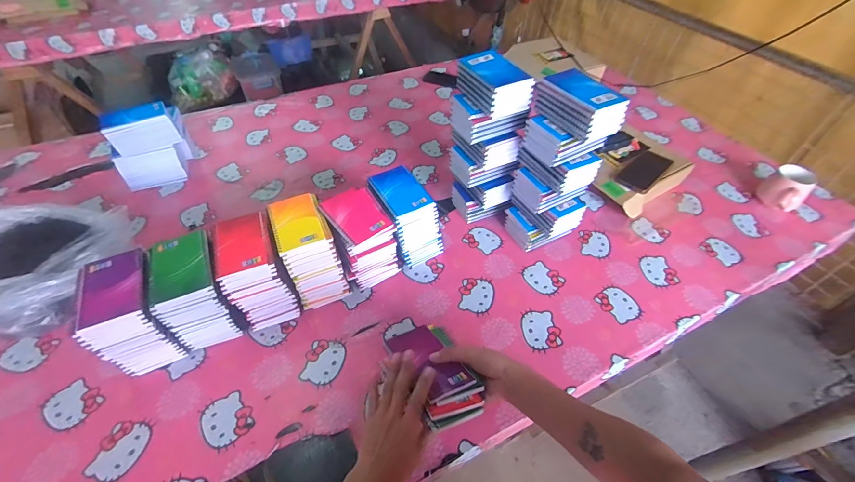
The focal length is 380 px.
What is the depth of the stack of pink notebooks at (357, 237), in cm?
75.2
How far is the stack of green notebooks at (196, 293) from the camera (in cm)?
65.9
